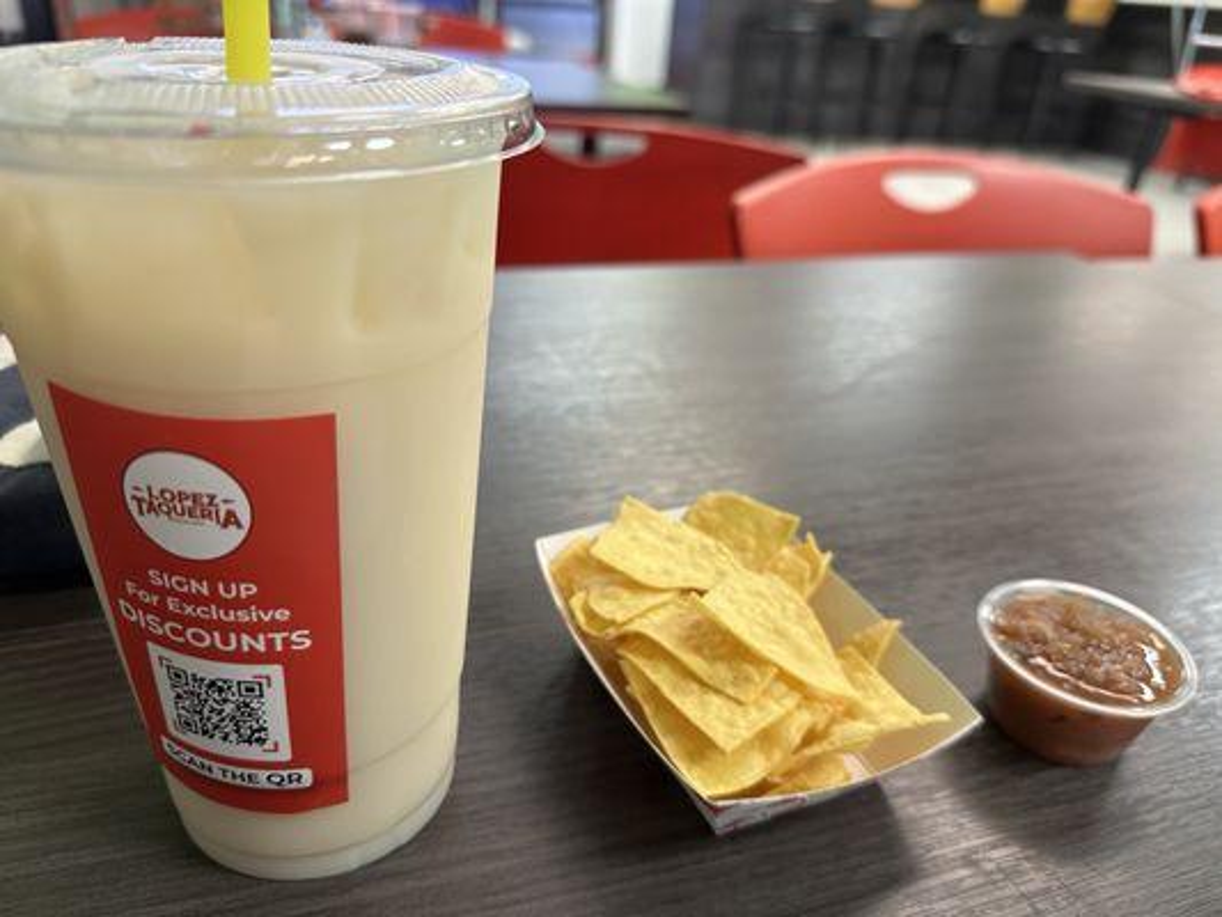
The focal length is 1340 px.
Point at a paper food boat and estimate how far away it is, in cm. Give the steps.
Position in the image: (837, 624)
Opposite edges: (562, 620), (966, 734)
Size in pixels = sqrt((966 - 562)**2 + (734 - 620)**2) = 420 px
Actual size ~ 13.5 cm
Depth = focal length * actual size / size in pixels = 1340 * 13.5 / 420 = 43.1 cm
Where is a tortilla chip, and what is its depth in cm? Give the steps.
Position in the image: (709, 755)
Opposite edges: (629, 686), (778, 764)
Size in pixels = sqrt((778 - 629)**2 + (764 - 686)**2) = 168 px
Actual size ~ 4.9 cm
Depth = focal length * actual size / size in pixels = 1340 * 4.9 / 168 = 39.1 cm
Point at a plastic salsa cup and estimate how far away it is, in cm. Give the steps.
Position in the image: (1062, 707)
Opposite edges: (977, 622), (1147, 725)
Size in pixels = sqrt((1147 - 977)**2 + (725 - 622)**2) = 199 px
Actual size ~ 6.4 cm
Depth = focal length * actual size / size in pixels = 1340 * 6.4 / 199 = 43.1 cm
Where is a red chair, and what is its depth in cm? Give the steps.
Position in the image: (959, 225)
Opposite edges: (734, 207), (1152, 216)
Size in pixels = sqrt((1152 - 734)**2 + (216 - 207)**2) = 418 px
Actual size ~ 35.5 cm
Depth = focal length * actual size / size in pixels = 1340 * 35.5 / 418 = 113.8 cm
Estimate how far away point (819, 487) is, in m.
0.60
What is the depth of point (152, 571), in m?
0.32
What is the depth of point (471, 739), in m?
0.43
